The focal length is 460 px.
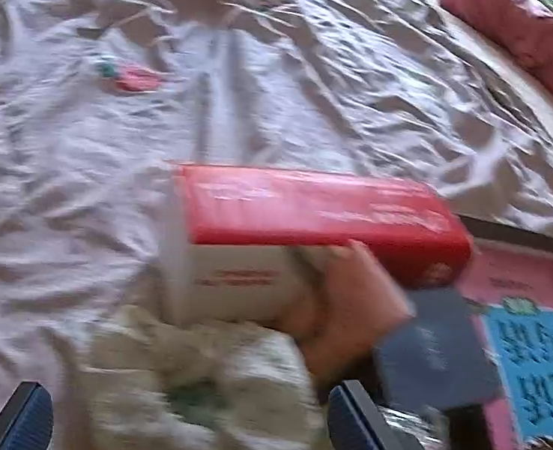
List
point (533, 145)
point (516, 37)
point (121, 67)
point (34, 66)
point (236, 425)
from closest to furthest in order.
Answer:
point (236, 425) < point (34, 66) < point (121, 67) < point (533, 145) < point (516, 37)

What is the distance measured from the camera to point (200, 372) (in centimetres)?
19.2

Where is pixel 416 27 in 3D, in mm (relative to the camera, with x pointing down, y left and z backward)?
(-359, -267, -762)

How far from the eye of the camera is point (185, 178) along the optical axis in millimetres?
233

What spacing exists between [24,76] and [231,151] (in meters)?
0.22

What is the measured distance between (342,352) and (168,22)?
18.23 inches

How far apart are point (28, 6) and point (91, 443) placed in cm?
50.1

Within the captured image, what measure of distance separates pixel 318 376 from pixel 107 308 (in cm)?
12.2

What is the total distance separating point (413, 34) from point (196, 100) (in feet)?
1.62

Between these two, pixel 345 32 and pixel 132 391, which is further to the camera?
pixel 345 32

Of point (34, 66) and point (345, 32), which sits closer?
point (34, 66)

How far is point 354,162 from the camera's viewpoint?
0.44m

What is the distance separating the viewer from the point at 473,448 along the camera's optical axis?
0.769ft

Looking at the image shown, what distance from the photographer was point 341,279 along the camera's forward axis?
22.0cm

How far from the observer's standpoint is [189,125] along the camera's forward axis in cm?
40.6

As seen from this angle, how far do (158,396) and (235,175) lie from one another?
0.12m

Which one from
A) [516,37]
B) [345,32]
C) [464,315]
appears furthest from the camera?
[516,37]

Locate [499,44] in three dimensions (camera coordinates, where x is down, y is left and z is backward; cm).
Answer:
(-48.3, -61.2, -106.6)

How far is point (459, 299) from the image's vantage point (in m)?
0.26

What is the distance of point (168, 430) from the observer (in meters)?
0.17

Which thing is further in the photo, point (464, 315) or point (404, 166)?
point (404, 166)

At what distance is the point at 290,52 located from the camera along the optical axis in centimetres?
53.8

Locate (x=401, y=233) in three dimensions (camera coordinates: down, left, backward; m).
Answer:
(0.004, -0.070, -0.250)
